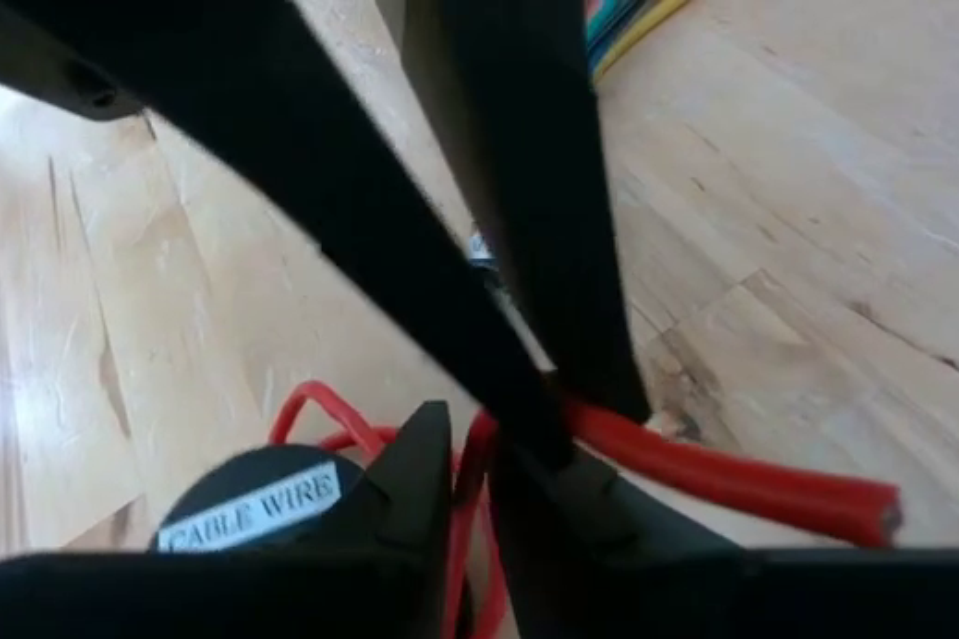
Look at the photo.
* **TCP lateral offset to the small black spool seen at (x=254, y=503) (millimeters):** left by 39
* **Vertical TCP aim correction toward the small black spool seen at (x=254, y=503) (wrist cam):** down
